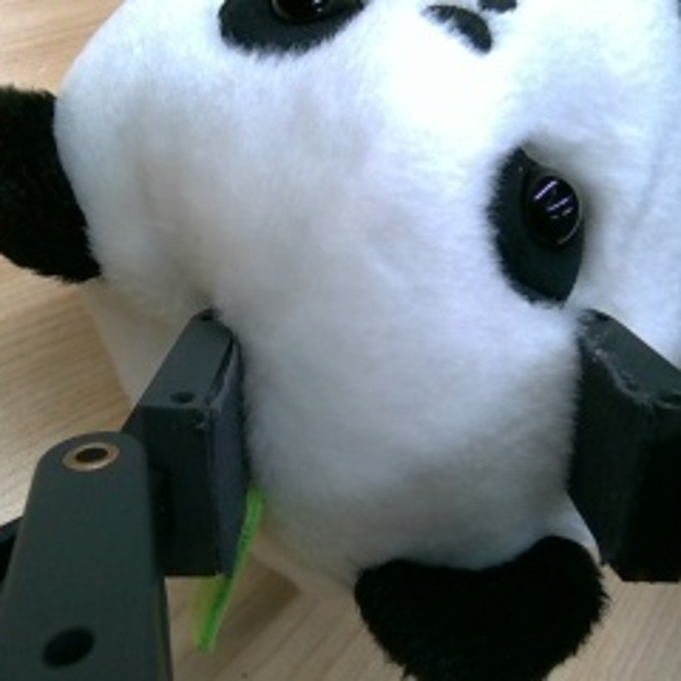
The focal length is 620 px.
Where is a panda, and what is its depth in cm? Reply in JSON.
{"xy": [395, 177], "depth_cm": 7.8}
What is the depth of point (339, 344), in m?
0.079
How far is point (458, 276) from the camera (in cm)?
7.4
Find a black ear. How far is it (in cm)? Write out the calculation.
Location: (492, 625)
Endpoints: (373, 635), (606, 598)
Apparent span = √((606 − 373)² + (635 − 598)²) = 236 px
Real span ≈ 3.2 cm
Depth = focal length × real span / apparent span = 620 × 3.2 / 236 = 8.4 cm
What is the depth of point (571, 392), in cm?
8.1
